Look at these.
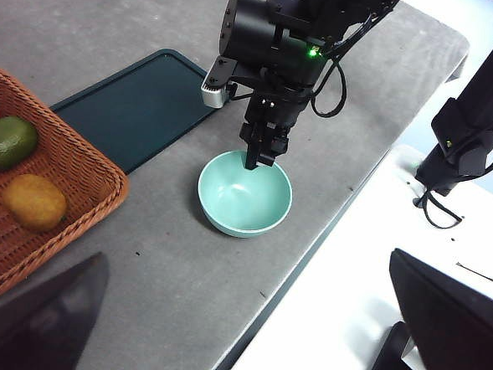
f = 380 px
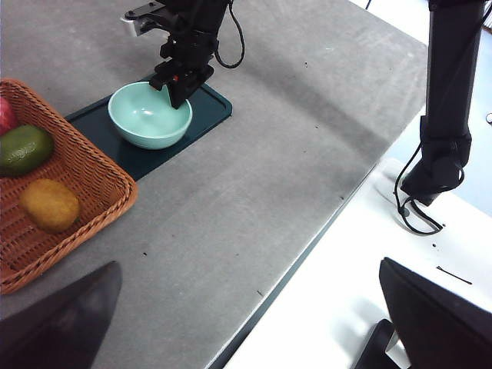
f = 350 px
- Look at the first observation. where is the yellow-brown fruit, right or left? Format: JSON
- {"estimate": "left"}
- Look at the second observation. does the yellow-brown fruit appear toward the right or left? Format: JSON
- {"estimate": "left"}
